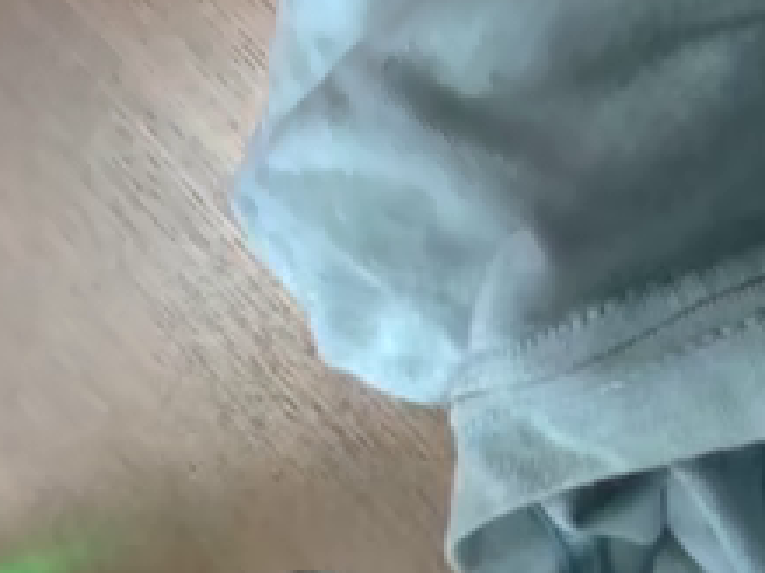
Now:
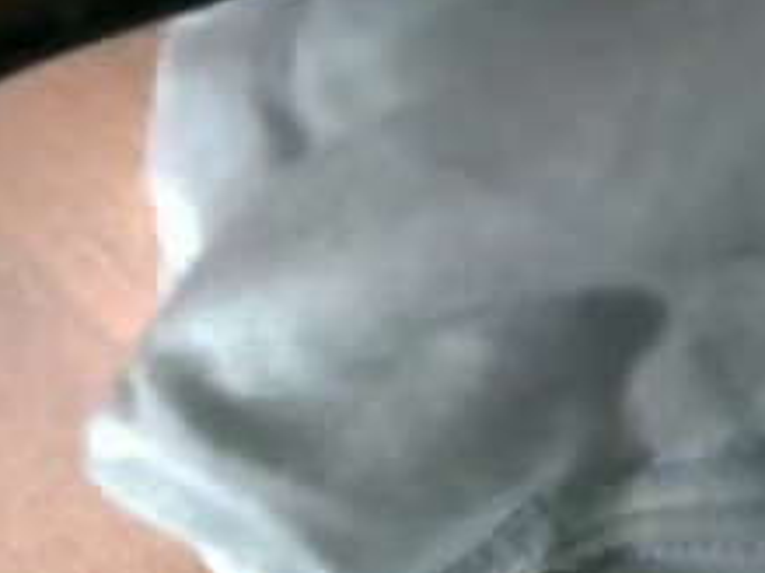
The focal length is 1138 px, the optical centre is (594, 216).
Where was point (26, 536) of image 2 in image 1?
[64, 328]
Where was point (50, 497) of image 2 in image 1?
[97, 291]
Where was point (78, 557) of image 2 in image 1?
[120, 350]
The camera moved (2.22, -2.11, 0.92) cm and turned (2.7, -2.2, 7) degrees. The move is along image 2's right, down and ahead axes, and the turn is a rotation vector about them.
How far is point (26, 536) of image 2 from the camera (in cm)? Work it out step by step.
In image 1: (64, 328)
Lens distortion: small
Without the rotation = (64, 328) rotated by (-2.7, 2.2, -7) degrees = (133, 441)
Parallax in x = 133 - 26 = 107 px
Pixels from centre = 133 - 594 = -461 px
Depth = (focal length × move right - pixels from centre × move ahead) / parallax = (1138 × 2.22 - (-461) × 0.92) / 107 = (2526.36 - (-424.12)) / 107 = 2950.48 / 107 = 27.6 cm
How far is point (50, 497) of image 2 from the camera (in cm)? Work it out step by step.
In image 1: (97, 291)
Lens distortion: small
Without the rotation = (97, 291) rotated by (-2.7, 2.2, -7) degrees = (161, 400)
Parallax in x = 161 - 50 = 111 px
Pixels from centre = 161 - 594 = -433 px
Depth = (focal length × move right - pixels from centre × move ahead) / parallax = (1138 × 2.22 - (-433) × 0.92) / 111 = (2526.36 - (-398.36)) / 111 = 2924.72 / 111 = 26.3 cm
